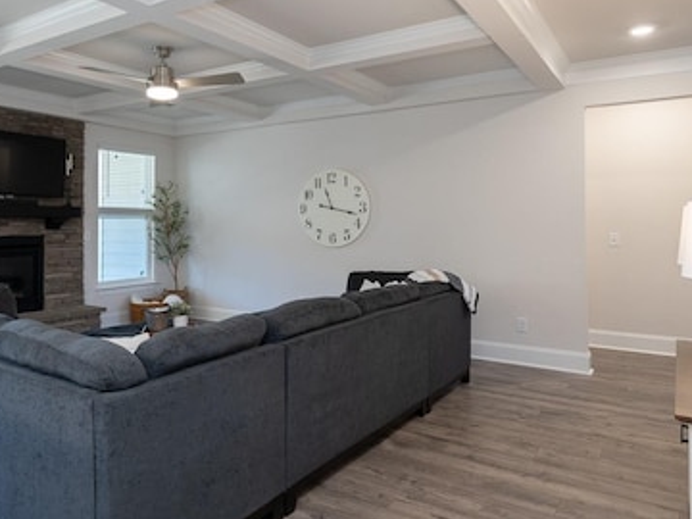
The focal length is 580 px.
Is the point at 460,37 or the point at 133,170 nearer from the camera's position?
the point at 460,37

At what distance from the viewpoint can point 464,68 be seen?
5.16 m

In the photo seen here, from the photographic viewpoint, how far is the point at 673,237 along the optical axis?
6.09 meters

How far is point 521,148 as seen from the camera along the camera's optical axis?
5.35 meters

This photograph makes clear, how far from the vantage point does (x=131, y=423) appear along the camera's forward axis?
1.79m

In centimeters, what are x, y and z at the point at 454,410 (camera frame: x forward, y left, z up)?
(415, -70, -99)

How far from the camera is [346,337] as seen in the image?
117 inches

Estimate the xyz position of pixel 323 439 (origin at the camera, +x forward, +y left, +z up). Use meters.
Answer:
(2.83, 0.12, -0.84)

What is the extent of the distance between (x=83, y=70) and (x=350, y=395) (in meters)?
2.98

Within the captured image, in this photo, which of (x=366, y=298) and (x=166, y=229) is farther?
(x=166, y=229)

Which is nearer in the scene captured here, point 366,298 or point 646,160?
point 366,298

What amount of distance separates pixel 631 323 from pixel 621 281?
0.42 metres

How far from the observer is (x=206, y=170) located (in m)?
7.07

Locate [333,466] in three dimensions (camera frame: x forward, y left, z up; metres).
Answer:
(3.12, 0.09, -1.05)

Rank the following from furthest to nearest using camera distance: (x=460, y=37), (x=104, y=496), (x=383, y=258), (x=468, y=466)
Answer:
(x=383, y=258) > (x=460, y=37) > (x=468, y=466) > (x=104, y=496)

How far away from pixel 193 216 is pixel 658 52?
512 cm

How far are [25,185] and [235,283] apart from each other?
2636 millimetres

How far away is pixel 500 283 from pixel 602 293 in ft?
4.96

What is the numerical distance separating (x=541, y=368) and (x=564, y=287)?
72 centimetres

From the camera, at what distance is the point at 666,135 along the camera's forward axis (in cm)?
604

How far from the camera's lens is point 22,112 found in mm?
5366

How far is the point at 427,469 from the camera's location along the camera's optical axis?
3.17 m

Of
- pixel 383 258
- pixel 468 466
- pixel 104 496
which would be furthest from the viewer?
pixel 383 258
